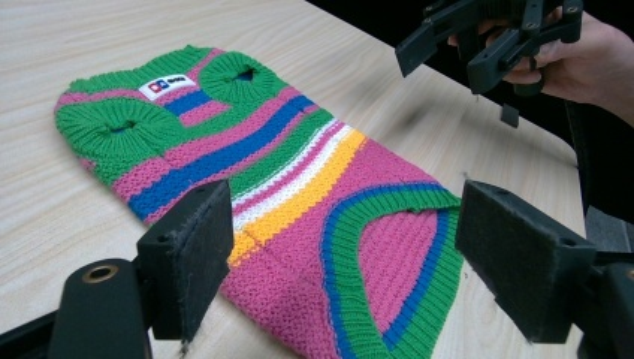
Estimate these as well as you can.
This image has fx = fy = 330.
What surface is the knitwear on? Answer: A light wood-grain tabletop
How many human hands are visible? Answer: One human hand is visible.
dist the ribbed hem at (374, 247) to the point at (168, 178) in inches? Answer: 4.9
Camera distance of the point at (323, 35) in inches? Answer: 15.3
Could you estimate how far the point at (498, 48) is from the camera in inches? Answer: 7.8
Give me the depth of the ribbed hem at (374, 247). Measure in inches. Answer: 7.6
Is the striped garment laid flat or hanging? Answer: The striped garment is laid flat.
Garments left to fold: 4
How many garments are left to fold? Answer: There are 4 garments left to fold.
